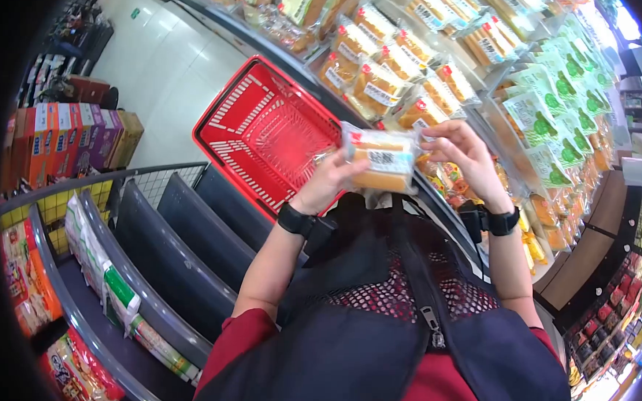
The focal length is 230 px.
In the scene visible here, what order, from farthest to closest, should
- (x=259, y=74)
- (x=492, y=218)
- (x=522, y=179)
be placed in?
(x=259, y=74) → (x=522, y=179) → (x=492, y=218)

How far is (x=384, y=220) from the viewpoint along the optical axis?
350mm

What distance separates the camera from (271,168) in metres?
0.865

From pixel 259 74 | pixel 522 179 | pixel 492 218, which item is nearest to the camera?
pixel 492 218

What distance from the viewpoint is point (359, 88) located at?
0.390 metres

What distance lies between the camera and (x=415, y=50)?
331 millimetres

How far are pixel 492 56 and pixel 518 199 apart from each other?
37.7cm

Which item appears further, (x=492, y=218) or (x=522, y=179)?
(x=522, y=179)

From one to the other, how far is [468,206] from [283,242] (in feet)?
0.954

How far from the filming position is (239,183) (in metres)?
0.629

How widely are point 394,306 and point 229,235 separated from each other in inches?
35.09

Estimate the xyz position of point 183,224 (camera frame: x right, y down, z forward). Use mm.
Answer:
(-708, 114, 992)

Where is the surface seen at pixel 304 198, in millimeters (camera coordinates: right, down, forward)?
(-24, -3, 323)

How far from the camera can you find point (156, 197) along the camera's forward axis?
954 mm

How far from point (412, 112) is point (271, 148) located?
622mm

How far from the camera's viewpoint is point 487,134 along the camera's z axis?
412mm

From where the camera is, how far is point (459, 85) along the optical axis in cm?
32.0

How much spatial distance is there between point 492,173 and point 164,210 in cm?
130.3

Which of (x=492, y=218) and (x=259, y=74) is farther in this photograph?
(x=259, y=74)

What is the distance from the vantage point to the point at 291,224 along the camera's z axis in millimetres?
338

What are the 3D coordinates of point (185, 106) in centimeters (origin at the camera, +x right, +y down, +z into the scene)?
(-142.1, -96.2, 187.9)

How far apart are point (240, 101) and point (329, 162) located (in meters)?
0.521
